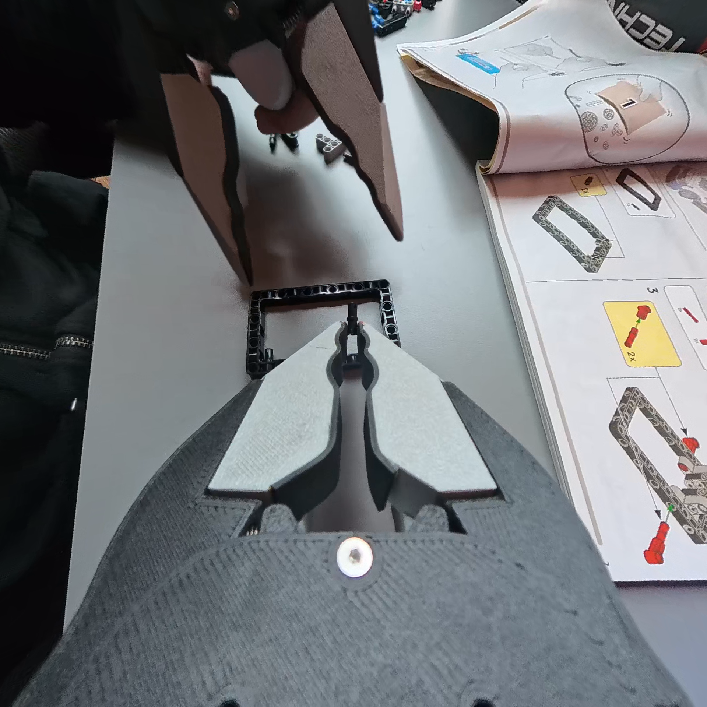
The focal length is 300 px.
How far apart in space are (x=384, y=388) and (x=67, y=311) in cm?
23.2

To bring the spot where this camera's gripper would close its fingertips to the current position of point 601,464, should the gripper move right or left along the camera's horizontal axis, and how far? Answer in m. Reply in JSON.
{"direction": "right", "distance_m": 0.122}

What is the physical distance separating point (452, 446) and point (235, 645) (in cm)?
5.6

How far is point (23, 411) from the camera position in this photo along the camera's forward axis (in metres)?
0.157

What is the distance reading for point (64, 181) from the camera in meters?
0.209

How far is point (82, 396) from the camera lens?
0.178 m

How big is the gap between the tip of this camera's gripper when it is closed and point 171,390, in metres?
0.110

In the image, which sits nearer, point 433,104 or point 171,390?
point 171,390

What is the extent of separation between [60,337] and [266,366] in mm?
135

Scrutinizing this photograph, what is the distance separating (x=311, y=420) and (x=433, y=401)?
3.6cm

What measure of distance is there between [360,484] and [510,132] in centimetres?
23.4

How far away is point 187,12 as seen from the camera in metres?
0.125

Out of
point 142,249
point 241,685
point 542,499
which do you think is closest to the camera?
point 241,685

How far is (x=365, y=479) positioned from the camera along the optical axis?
0.149 metres

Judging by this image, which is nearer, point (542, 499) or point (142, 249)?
point (542, 499)

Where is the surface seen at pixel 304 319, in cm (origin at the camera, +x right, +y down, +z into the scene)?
(-3.1, -2.1, 18.6)

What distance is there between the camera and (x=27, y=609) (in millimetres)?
172

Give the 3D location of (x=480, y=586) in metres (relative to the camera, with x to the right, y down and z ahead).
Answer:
(0.020, 0.037, 0.047)

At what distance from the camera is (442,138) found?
254 mm

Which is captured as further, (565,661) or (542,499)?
(542,499)

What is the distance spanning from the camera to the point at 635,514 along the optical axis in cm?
13.7

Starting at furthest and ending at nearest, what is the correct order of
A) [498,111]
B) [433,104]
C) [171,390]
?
[433,104], [498,111], [171,390]

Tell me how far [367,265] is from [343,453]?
0.403 feet

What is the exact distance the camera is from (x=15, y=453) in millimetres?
156

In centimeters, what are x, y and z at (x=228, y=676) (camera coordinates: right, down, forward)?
(-1.6, 4.2, 3.8)

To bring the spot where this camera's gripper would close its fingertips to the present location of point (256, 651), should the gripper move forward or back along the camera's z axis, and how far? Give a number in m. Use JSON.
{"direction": "back", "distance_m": 0.113}

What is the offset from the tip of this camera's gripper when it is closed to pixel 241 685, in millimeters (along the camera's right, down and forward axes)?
(-14, 56, -115)
